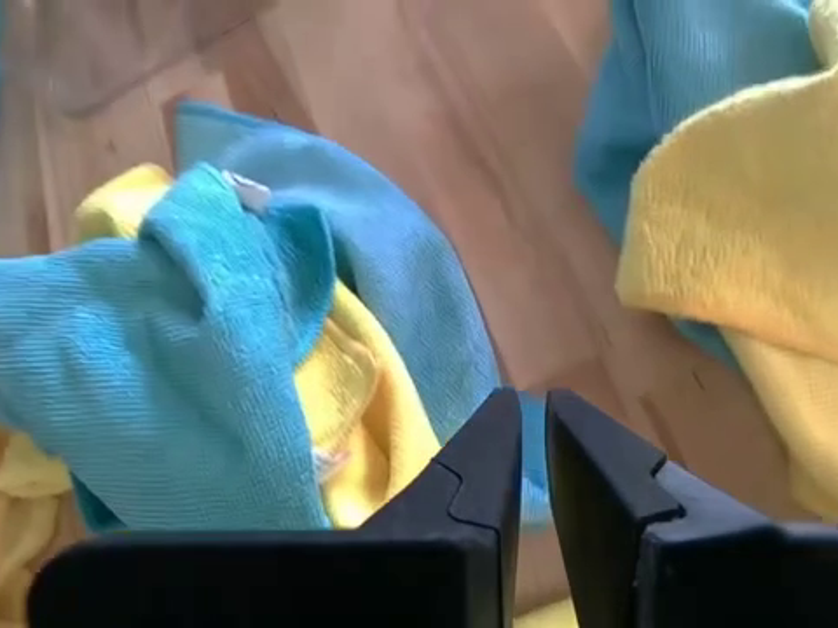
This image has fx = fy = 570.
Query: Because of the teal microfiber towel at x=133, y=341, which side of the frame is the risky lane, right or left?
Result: left
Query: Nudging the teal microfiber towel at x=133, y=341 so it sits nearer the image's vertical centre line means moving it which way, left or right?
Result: right
